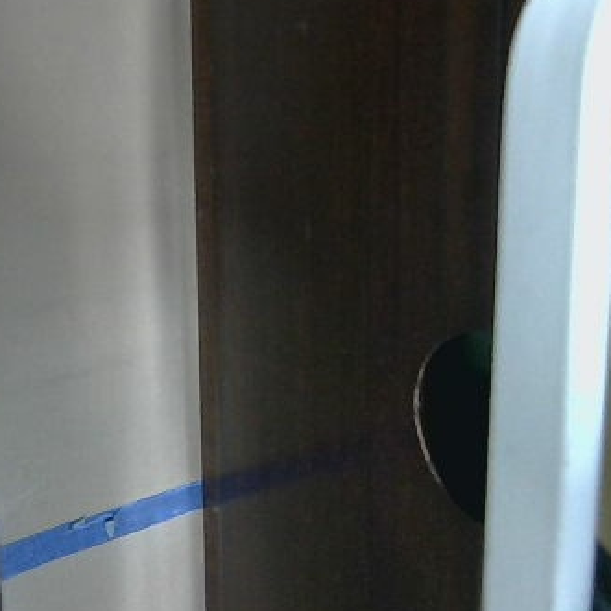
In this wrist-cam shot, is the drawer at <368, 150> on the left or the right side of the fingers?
I'd say right.
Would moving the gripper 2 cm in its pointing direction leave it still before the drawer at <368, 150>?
Yep.
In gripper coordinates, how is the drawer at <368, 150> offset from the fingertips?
Move 2.8 cm right, 7.1 cm up and 3.6 cm forward.
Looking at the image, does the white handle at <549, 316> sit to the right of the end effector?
Yep.
